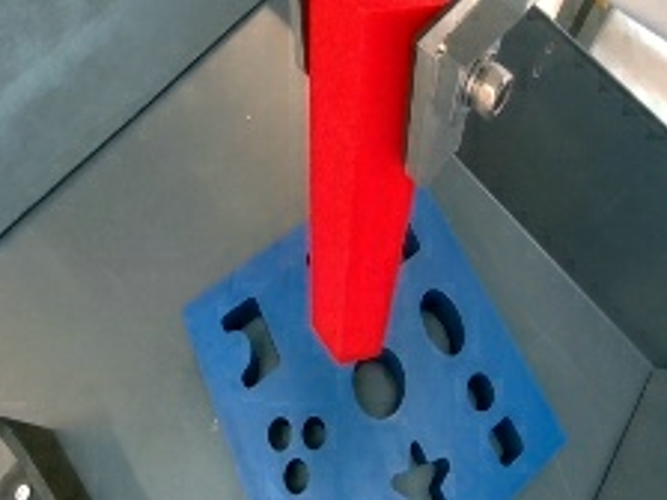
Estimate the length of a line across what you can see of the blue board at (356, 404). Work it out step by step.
Physical size ≈ 23.0 cm
Edges: (236, 465), (505, 330)
Size in the image = √((505 − 236)² + (465 − 330)²) = 301 px
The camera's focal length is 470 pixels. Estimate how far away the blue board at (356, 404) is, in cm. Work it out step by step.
Depth = focal length × physical size ÷ size in the image = 470 × 23.0 ÷ 301 = 35.9 cm
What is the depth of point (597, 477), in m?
0.403
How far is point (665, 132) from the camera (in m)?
0.349
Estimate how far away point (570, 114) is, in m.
0.399
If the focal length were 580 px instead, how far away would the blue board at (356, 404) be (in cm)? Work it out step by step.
Depth = focal length × physical size ÷ size in the image = 580 × 23.0 ÷ 301 = 44.3 cm
